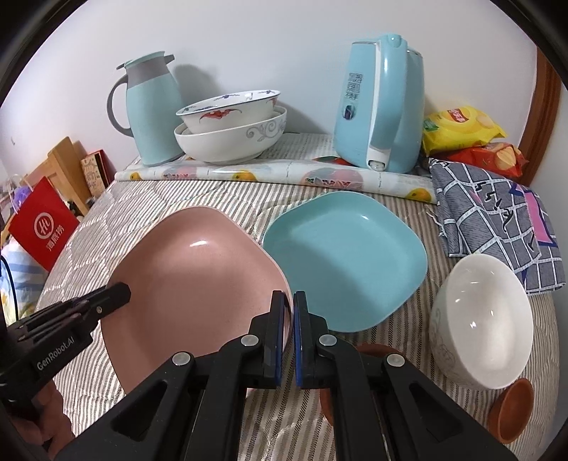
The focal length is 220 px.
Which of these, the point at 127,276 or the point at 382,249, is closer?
the point at 127,276

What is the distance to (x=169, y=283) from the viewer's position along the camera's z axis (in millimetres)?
164

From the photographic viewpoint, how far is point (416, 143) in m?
0.265

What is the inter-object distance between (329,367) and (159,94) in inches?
18.40

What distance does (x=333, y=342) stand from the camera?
0.248 feet

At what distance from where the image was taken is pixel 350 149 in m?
0.300

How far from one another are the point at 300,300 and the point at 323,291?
0.093m

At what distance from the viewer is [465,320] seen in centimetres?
15.0

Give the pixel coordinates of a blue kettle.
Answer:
(383, 103)

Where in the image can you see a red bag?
[42, 227]

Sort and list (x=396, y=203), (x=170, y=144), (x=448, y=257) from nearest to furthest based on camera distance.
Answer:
1. (x=448, y=257)
2. (x=396, y=203)
3. (x=170, y=144)

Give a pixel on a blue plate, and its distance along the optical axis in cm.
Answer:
(348, 258), 21.6 cm

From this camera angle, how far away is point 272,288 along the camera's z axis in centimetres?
13.4

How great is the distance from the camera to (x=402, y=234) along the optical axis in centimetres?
20.9

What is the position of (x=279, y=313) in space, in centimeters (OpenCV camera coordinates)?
(-0.4, 3.3, 9.7)

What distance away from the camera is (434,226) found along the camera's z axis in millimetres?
243

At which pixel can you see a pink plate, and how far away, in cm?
[191, 283], 16.3 cm

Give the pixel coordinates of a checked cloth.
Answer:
(497, 220)

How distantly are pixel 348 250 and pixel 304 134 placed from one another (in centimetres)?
30.2

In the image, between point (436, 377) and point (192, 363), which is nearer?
point (192, 363)

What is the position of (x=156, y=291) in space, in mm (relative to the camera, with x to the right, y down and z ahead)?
(-113, 42, 160)

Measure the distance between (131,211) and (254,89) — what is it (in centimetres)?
33.5

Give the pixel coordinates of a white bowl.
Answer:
[482,319]
